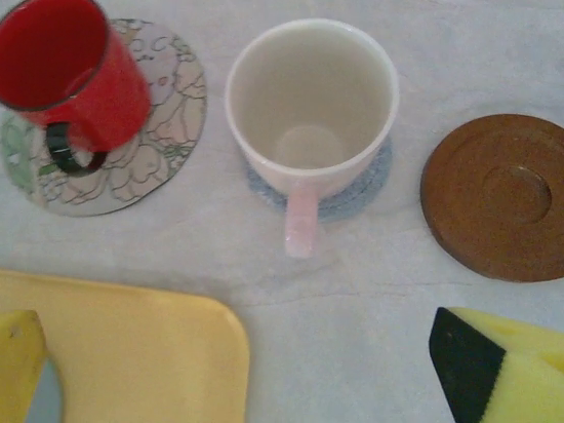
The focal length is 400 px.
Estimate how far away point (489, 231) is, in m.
0.251
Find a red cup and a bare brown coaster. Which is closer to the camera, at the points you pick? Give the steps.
Red cup: pixel (58, 66), depth: about 31.5 cm
Bare brown coaster: pixel (492, 186), depth: about 25.8 cm
Compare the depths: 25.8 < 31.5
Closer to the camera: bare brown coaster
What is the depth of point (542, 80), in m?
0.281
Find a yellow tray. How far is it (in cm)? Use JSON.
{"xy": [144, 355], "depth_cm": 27.0}
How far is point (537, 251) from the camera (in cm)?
24.3
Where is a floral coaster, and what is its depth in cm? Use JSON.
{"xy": [138, 166], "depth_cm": 31.3}
